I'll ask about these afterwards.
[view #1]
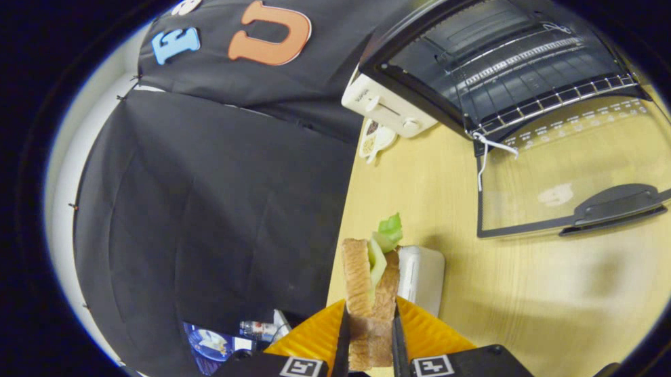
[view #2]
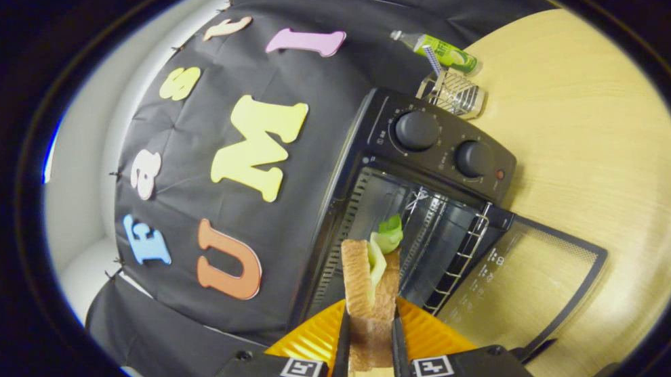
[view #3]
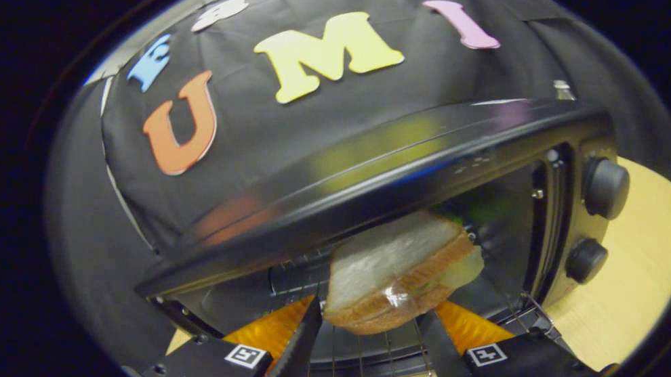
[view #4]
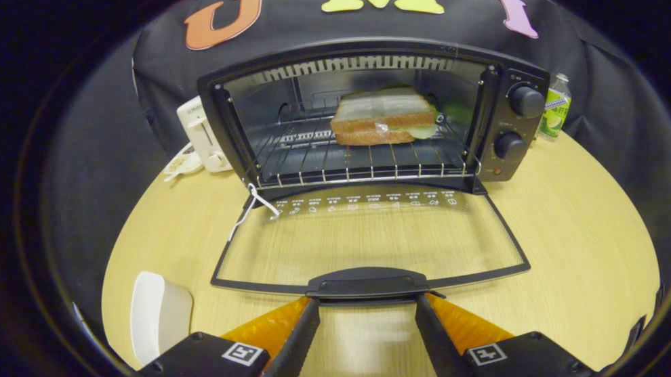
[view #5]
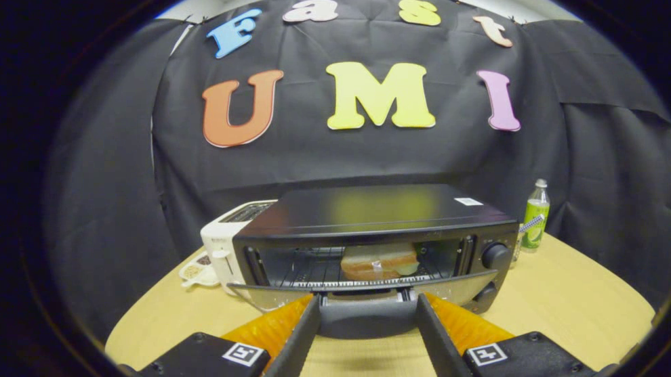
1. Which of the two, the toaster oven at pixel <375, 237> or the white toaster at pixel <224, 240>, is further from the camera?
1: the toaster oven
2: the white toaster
2
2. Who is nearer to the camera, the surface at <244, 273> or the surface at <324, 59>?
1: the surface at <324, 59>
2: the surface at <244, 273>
2
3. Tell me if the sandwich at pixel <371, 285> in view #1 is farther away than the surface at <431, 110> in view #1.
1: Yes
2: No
2
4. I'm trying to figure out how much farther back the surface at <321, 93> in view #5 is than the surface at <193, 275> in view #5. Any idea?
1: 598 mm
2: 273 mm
2
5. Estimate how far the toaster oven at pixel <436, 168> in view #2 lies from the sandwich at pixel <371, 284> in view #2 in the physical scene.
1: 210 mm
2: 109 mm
2
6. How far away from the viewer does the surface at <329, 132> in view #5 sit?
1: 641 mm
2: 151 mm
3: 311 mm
1
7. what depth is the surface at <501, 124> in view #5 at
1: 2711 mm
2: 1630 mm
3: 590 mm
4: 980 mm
3
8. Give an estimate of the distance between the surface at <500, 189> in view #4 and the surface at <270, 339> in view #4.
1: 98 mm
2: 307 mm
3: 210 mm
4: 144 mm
2
